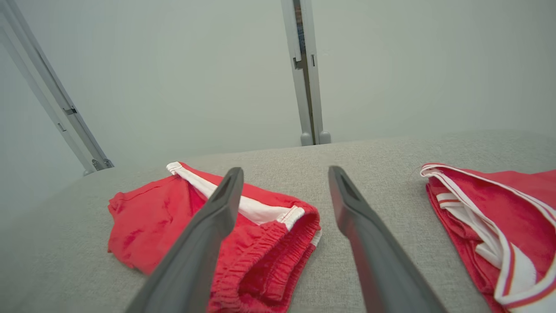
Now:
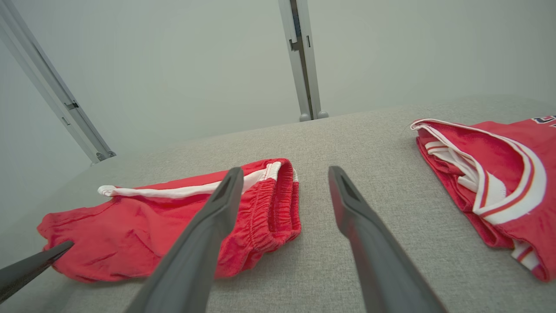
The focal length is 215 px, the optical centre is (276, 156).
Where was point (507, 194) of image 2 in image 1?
[538, 278]
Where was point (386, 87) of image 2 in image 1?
[392, 111]
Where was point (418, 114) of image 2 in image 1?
[427, 150]
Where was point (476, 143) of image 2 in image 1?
[496, 200]
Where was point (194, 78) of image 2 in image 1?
[194, 91]
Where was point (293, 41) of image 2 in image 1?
[298, 59]
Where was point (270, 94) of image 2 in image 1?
[271, 111]
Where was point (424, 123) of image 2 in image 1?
[435, 169]
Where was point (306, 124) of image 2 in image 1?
[305, 150]
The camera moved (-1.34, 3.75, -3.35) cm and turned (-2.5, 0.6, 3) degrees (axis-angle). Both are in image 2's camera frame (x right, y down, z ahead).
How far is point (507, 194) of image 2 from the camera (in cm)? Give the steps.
Match in image 1: (538, 278)
Lens distortion: too large to triangulate
Depth ≈ 17.6 cm
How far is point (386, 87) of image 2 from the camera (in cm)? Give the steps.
Match in image 1: (392, 111)
Lens distortion: small
Corrected for the turn = (392, 111) rotated by (2.5, -0.6, -3) degrees = (388, 95)
Parallax in y = 95 − 87 = 8 px, too small to triangulate
Depth ≈ 73.3 cm
